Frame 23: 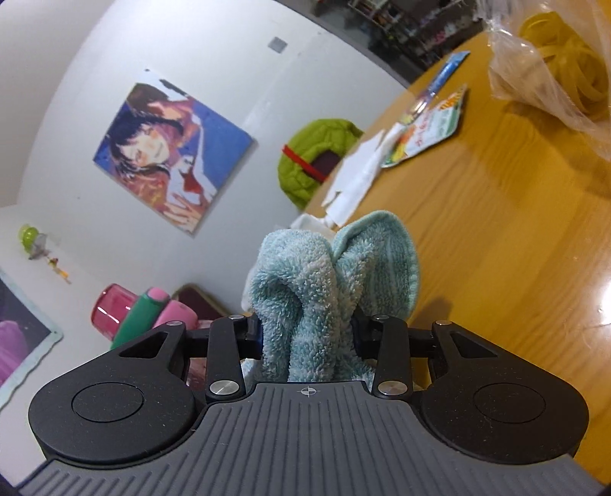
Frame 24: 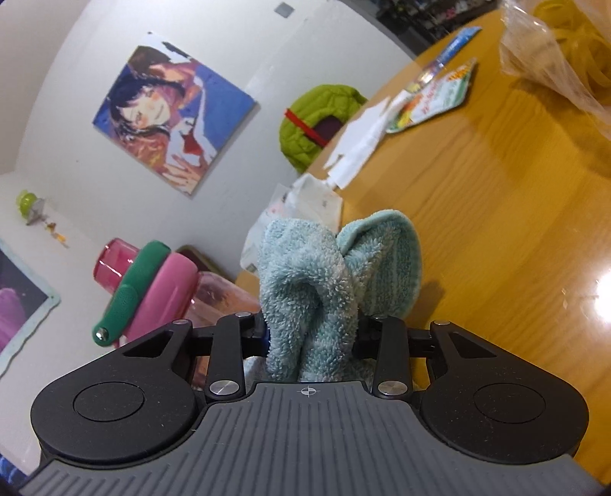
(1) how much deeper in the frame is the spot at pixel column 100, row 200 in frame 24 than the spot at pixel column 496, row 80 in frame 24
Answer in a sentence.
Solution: It's 1.58 meters deeper.
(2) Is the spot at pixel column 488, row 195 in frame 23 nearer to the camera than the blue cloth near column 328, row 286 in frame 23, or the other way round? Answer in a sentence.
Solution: I'd say the blue cloth near column 328, row 286 in frame 23.
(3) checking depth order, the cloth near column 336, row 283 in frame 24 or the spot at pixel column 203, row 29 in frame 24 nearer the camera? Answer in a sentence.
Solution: The cloth near column 336, row 283 in frame 24 is closer to the camera.
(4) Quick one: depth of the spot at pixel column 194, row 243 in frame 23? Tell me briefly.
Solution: Roughly 2.01 meters from the viewpoint.
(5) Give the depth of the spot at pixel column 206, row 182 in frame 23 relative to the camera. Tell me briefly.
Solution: 1.91 meters or so.
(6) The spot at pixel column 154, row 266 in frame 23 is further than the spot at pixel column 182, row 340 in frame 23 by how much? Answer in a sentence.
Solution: Depth difference is 1.93 meters.
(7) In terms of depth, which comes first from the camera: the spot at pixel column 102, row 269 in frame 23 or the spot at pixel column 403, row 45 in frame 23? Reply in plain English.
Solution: Going with the spot at pixel column 102, row 269 in frame 23.
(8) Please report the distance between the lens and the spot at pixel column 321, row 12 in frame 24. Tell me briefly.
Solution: Approximately 1.56 meters.
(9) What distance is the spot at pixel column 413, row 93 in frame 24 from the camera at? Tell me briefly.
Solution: Approximately 0.46 meters.
